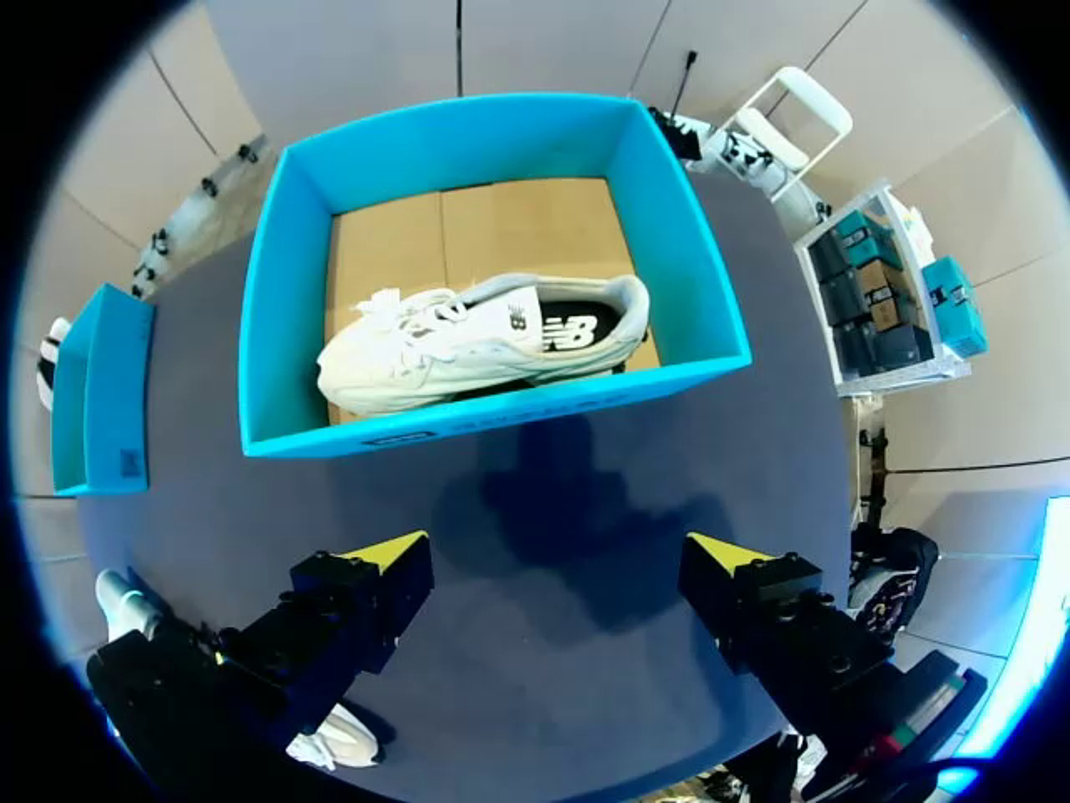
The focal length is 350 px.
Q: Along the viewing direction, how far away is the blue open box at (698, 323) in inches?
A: 11.2 in
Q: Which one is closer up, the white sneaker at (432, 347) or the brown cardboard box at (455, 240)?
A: the white sneaker
